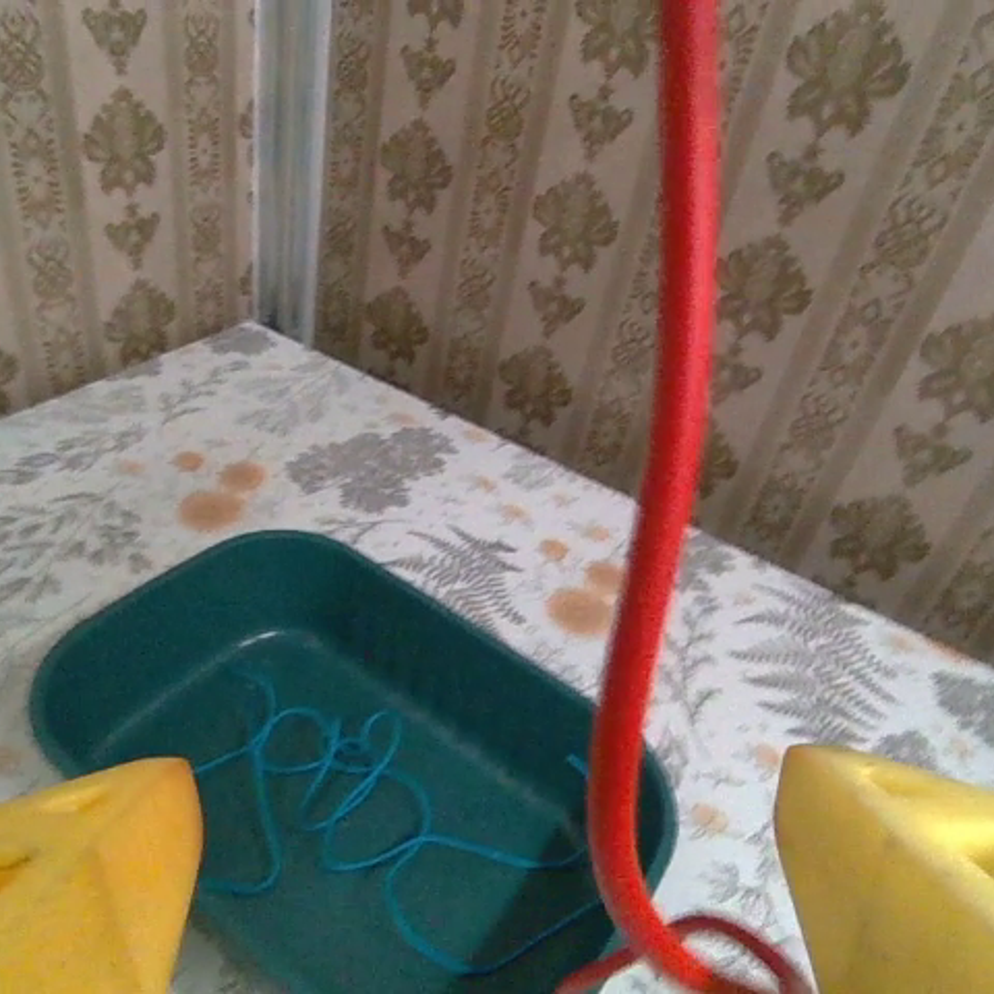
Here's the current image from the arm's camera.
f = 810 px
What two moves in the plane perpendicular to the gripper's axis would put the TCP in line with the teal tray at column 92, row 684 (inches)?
The gripper should go 6.4 in left and 5.8 in down.

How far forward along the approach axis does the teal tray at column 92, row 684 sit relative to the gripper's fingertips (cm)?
20.2 cm along the approach axis.

